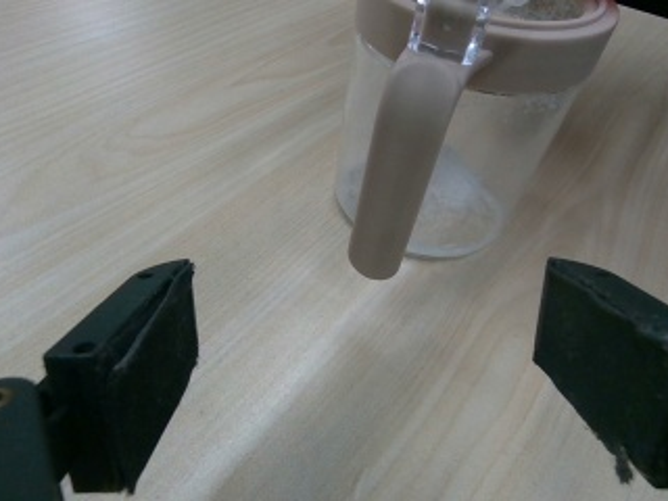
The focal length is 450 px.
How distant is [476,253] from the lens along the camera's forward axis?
191 millimetres

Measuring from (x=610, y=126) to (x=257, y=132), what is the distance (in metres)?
0.213

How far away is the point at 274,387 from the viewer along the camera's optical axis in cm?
14.4

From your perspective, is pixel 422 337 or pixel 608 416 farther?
pixel 422 337

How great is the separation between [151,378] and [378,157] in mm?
76

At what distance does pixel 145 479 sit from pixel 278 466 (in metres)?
0.036

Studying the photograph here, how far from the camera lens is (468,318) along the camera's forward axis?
0.554ft

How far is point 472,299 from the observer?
0.574ft

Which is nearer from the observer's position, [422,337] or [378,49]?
[378,49]

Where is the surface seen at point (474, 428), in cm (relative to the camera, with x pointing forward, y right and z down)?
(14.1, 4.4, 5.6)

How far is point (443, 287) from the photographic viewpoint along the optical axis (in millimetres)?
178

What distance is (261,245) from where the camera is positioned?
0.182 meters

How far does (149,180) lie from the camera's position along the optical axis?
200 mm

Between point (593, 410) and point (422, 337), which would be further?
point (422, 337)

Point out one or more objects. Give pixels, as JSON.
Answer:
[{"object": "clear jar", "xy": [458, 134]}]

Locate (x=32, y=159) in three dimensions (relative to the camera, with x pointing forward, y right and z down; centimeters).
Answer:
(20.1, -13.5, -4.1)

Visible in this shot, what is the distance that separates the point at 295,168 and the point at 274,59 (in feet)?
0.357

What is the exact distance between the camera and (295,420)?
0.137m
